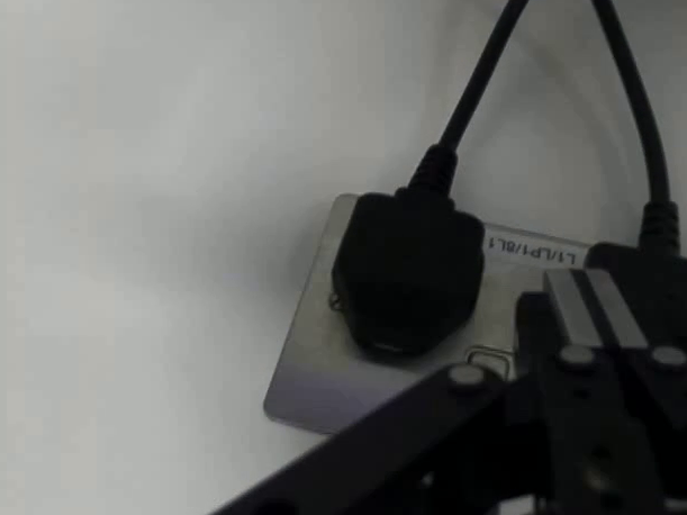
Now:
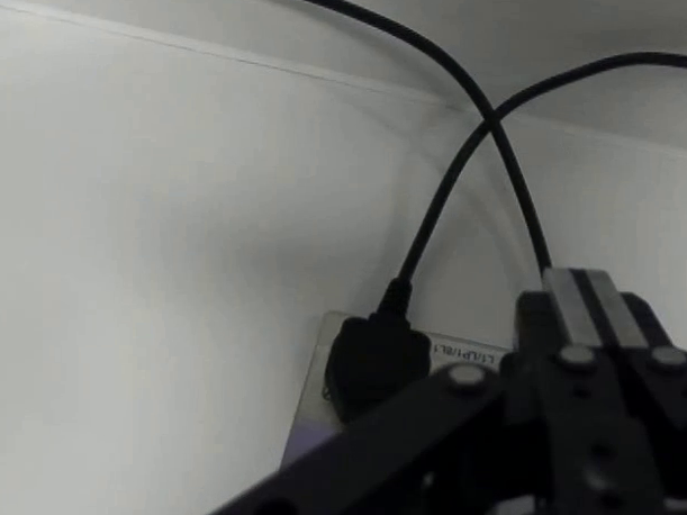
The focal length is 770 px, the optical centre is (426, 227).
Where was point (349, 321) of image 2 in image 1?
[365, 200]
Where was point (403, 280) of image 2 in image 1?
[445, 148]
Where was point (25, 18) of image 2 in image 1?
out of view
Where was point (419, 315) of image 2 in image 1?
[468, 193]
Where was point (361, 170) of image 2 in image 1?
[390, 20]
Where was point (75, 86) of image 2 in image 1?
out of view
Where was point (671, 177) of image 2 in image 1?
out of view
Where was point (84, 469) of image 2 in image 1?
out of view
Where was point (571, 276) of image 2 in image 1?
on the gripper
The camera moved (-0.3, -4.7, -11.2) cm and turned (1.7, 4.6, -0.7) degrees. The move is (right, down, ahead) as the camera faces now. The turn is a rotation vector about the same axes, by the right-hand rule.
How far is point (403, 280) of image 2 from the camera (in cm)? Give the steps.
Same point in image 1: (445, 148)
Lens distortion: small
Without the rotation = (445, 148) rotated by (-1.7, -4.6, 0.7) degrees = (384, 171)
Disparity in y = 171 - 280 = -109 px
Pixels from centre = 171 - 227 = -56 px
Depth = (focal length * move down - pixels from centre * move ahead) / disparity = (770 * (-4.7) - (-56) * (-11.2)) / (-109) = (-3619 - 627.2) / (-109) = -4246.2 / (-109) = 39.0 cm
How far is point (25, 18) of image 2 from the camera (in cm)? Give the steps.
Same point in image 1: out of view, so can't triangulate
Estimated depth ≈ 48.2 cm
